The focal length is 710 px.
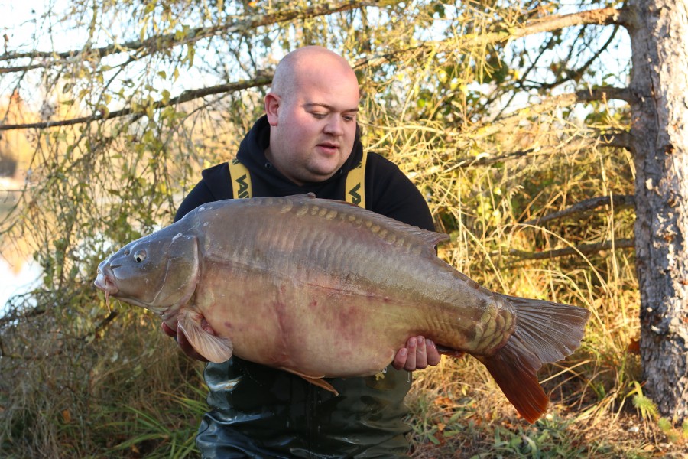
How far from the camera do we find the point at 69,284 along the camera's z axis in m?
3.87

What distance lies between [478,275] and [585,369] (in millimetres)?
802

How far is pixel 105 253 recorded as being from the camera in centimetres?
389

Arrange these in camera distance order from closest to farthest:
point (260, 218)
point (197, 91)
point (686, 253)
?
point (260, 218)
point (686, 253)
point (197, 91)

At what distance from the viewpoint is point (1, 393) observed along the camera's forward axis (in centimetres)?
394

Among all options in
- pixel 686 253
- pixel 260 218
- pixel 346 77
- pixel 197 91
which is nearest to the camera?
pixel 260 218

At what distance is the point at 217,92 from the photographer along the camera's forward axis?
14.1ft

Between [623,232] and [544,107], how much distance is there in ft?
4.58

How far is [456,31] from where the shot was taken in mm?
3861

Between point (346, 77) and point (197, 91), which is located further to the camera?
point (197, 91)

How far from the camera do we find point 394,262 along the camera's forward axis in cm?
190

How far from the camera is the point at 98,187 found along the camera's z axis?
416 cm

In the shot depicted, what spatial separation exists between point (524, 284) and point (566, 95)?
3.88ft

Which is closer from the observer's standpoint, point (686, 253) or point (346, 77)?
point (346, 77)

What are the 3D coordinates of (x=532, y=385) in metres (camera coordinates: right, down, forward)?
(0.51, 0.43, 1.94)

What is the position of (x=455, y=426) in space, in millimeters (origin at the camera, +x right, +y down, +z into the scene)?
(590, 1038, 3758)

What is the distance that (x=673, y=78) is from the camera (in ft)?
11.8

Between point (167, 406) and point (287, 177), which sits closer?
point (287, 177)

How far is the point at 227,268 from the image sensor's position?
6.17 feet

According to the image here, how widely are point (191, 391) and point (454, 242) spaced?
1741mm

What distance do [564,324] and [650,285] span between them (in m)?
1.98

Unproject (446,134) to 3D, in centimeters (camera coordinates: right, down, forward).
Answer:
(56, -52, 393)

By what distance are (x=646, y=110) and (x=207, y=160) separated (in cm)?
258
